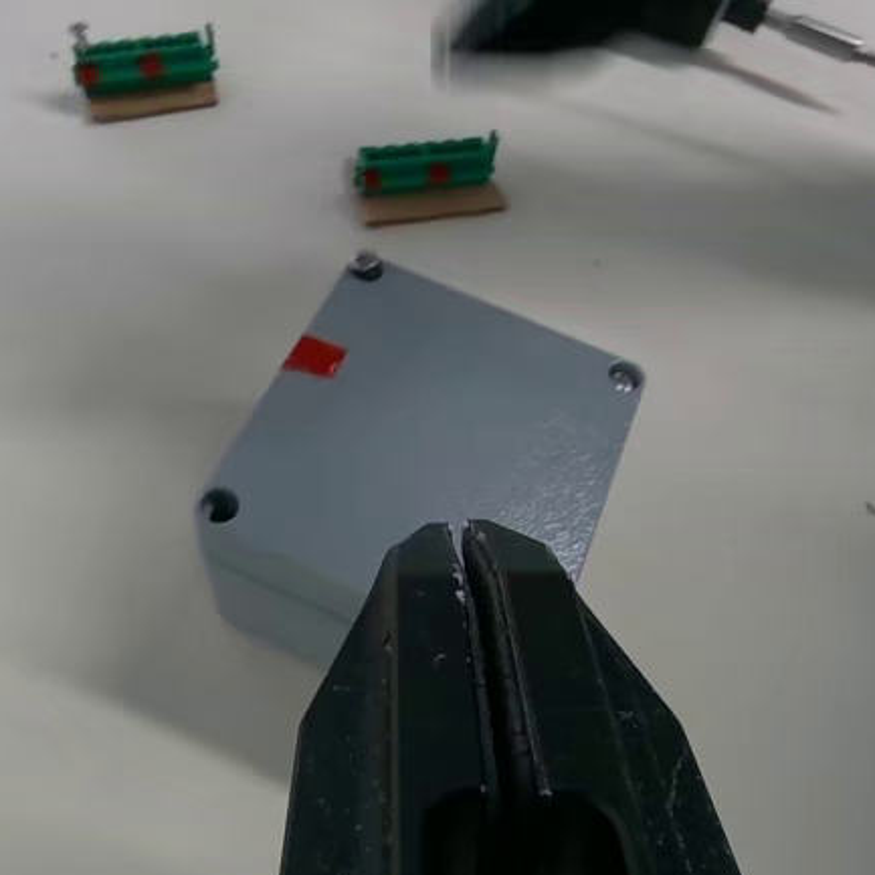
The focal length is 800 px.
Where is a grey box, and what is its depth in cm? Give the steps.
Position in the image: (459, 413)
Edges: (249, 419), (582, 558)
Span in pixels = sqrt((582 - 249)^2 + (558 - 419)^2) = 361 px
Actual span ≈ 6.9 cm
Depth = focal length * actual span / span in pixels = 800 * 6.9 / 361 = 15.3 cm
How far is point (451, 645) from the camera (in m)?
0.068
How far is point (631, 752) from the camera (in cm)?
6.2
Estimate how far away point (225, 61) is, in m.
0.302
